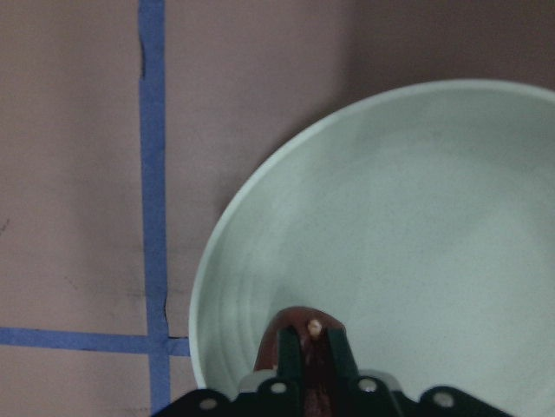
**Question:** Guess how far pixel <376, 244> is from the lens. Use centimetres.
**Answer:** 17.2

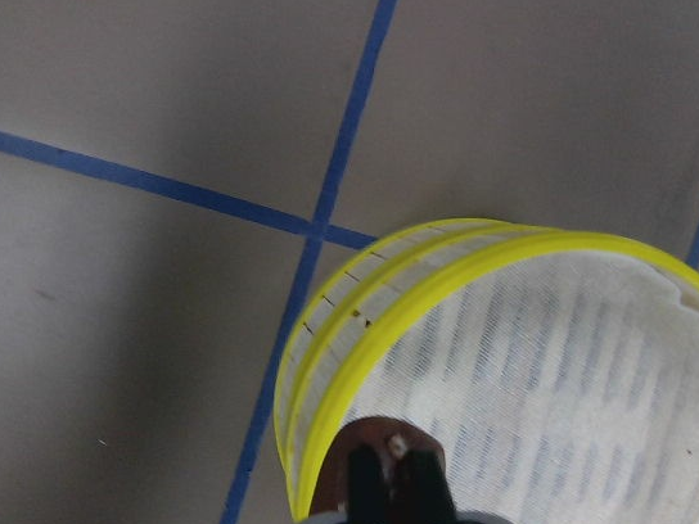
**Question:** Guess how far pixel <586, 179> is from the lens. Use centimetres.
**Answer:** 36.9

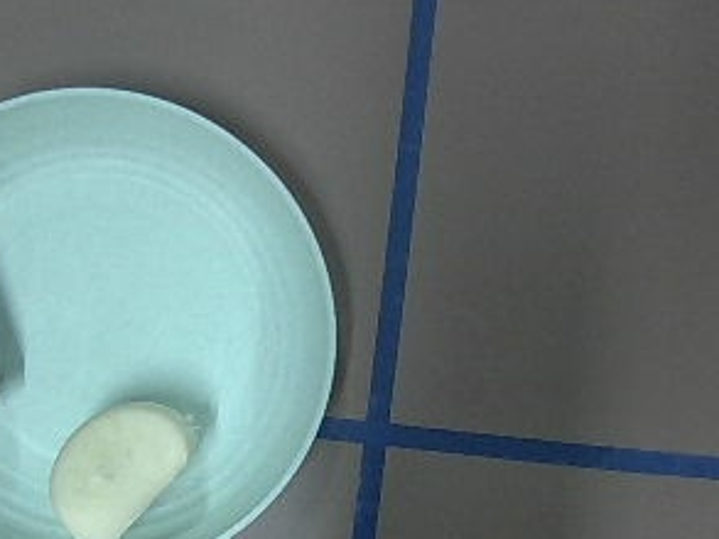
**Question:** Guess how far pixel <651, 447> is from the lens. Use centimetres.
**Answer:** 49.2

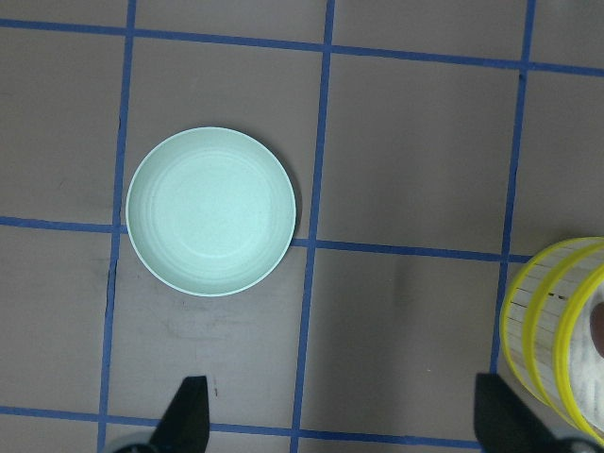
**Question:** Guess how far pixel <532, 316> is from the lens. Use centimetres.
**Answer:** 47.6

